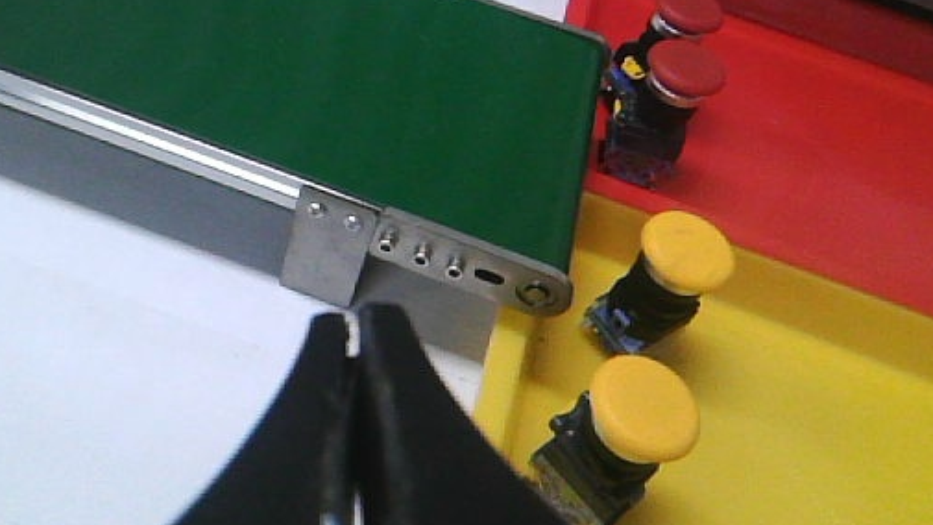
Question: Would the yellow button @ (645, 416) lead if the yellow button @ (645, 416) and the red button @ (686, 6) got reeled in toward the camera together?
Answer: yes

Question: If the camera wanted to lean toward the yellow tray @ (813, 485), which way would it lean, left or right?
Answer: right

